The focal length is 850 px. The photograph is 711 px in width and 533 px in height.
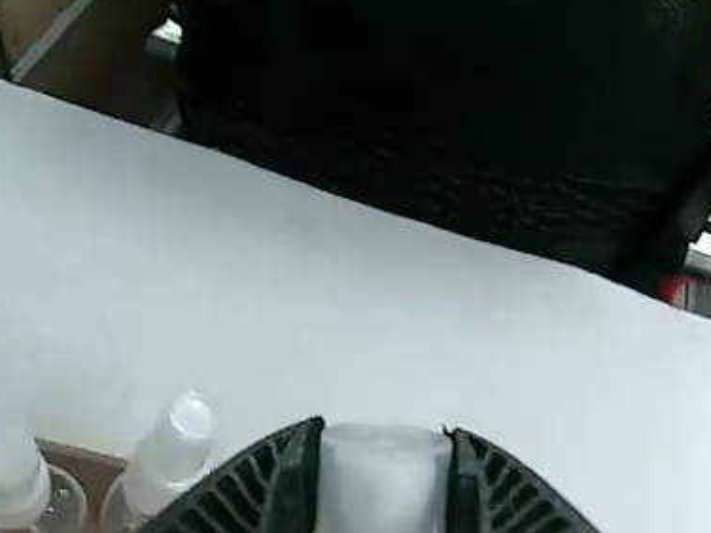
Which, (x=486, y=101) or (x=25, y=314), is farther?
(x=486, y=101)

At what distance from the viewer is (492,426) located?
456mm

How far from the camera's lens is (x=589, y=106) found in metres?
0.590

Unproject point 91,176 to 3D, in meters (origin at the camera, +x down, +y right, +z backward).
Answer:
(-0.053, -0.157, -0.529)

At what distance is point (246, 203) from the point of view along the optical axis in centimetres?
53.9

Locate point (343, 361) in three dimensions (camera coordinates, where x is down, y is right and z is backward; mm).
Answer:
(53, -7, -471)

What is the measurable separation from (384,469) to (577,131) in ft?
1.719

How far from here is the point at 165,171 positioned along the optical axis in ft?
1.787

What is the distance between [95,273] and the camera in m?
0.479

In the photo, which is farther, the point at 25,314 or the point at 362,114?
the point at 362,114

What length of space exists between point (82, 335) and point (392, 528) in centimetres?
35.5

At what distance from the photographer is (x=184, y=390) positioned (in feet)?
1.434

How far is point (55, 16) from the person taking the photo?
1403mm

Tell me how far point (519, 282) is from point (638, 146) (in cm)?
16.3

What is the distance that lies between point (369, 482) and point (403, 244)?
1.351 ft

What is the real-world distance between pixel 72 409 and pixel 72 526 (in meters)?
0.112

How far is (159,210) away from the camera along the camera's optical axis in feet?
1.708

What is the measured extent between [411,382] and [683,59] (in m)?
0.275

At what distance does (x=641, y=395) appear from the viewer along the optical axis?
0.480 metres

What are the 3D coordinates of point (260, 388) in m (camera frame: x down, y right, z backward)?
(0.064, -0.050, -0.449)

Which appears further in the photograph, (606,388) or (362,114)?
(362,114)
